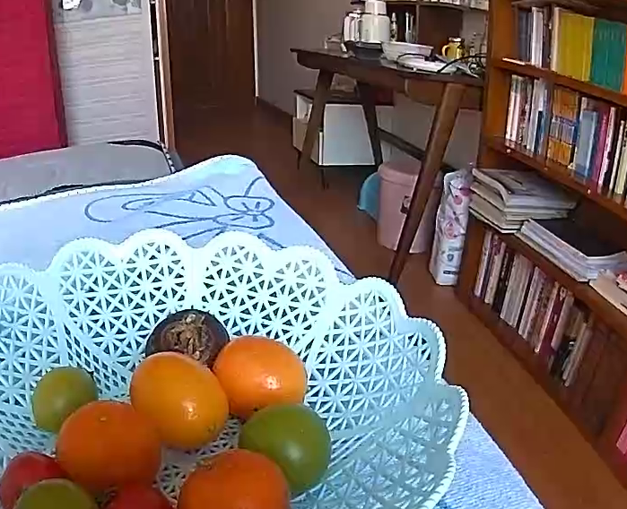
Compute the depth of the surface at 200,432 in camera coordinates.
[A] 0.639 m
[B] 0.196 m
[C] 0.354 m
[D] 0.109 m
[B]
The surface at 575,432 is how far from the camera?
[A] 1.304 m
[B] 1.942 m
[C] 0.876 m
[A]
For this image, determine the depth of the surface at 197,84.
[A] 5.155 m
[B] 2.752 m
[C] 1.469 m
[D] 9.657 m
[A]
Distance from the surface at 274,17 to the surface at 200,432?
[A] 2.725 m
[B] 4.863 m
[B]
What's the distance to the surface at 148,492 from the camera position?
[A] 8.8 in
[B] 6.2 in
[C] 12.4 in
[B]
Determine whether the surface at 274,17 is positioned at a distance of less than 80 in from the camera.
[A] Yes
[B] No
[B]
